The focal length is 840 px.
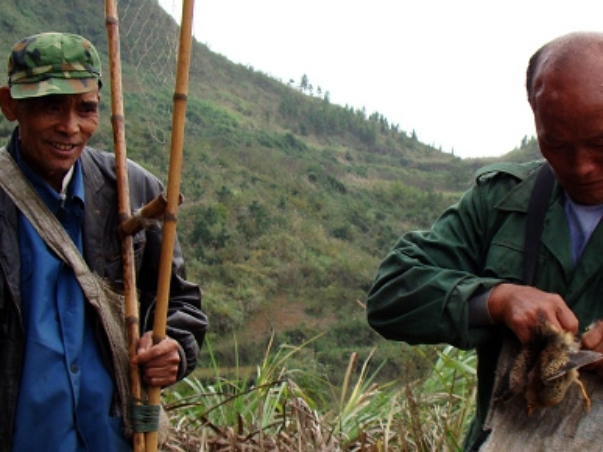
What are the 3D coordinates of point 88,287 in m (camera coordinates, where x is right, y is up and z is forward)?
(-0.47, -0.14, 1.89)

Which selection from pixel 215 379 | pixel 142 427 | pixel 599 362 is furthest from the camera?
pixel 215 379

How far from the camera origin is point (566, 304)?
157 centimetres

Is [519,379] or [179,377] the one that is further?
[179,377]

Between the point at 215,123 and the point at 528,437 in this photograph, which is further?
the point at 215,123

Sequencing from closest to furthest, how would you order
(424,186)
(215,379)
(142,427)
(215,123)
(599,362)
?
1. (599,362)
2. (142,427)
3. (215,379)
4. (215,123)
5. (424,186)

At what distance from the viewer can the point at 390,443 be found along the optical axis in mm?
4033

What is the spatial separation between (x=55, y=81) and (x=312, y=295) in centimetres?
1485

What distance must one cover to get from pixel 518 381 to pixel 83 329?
3.18ft

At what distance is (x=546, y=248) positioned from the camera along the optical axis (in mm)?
1656

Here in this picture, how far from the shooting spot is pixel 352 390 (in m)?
4.96

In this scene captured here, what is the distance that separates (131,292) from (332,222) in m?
20.9

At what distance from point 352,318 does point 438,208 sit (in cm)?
1311

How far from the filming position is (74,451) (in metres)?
1.87

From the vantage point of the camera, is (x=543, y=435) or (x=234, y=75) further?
(x=234, y=75)

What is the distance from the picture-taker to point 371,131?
37274 mm

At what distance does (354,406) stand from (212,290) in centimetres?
1135

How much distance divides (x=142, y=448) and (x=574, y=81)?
1.14 metres

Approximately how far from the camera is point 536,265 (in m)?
1.66

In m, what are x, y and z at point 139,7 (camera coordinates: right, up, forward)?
(-0.36, 0.50, 1.95)

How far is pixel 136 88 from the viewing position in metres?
2.12

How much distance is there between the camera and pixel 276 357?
5436 mm

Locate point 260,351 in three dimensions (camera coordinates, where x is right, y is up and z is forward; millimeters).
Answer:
(-350, -1103, 7390)
